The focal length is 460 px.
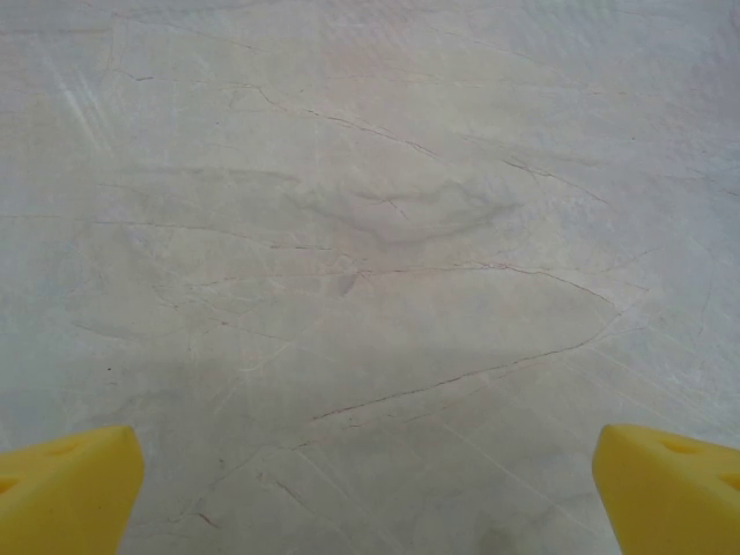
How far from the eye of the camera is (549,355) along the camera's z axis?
0.158 metres

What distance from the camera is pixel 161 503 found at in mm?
128

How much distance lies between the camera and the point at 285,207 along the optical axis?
19.5 centimetres

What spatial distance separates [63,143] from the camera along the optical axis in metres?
0.216

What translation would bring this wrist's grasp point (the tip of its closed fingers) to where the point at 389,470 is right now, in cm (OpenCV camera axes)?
(0.7, 2.2, 4.2)

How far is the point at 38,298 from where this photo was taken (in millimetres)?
166

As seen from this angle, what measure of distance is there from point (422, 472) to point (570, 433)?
49 millimetres

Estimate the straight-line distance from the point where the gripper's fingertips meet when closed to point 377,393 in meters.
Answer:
0.055

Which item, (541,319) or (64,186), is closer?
(541,319)

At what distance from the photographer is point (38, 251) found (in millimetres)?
178

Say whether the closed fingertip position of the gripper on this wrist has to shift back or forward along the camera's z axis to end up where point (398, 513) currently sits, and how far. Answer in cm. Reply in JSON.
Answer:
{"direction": "forward", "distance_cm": 3.5}

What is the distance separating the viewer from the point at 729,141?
23.0 centimetres

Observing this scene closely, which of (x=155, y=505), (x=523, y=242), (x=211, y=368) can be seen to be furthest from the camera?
(x=523, y=242)

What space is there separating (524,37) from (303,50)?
0.141 meters

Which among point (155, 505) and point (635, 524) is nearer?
point (635, 524)

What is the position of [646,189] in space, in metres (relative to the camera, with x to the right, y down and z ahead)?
(0.131, -0.042, 0.208)

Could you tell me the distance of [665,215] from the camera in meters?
0.199

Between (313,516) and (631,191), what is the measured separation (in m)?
0.192

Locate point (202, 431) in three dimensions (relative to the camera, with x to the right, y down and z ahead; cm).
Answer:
(-4.9, 4.7, 13.9)

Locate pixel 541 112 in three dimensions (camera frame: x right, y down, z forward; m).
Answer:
(0.095, -0.089, 0.241)

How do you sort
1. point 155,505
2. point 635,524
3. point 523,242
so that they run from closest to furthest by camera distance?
point 635,524 → point 155,505 → point 523,242

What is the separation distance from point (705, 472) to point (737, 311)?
0.445 feet

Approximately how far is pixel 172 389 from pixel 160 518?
38mm

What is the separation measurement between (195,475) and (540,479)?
0.334 ft

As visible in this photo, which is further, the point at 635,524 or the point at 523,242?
the point at 523,242

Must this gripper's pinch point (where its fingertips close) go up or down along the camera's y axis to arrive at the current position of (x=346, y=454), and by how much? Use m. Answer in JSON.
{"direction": "down", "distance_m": 0.018}

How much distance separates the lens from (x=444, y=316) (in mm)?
166
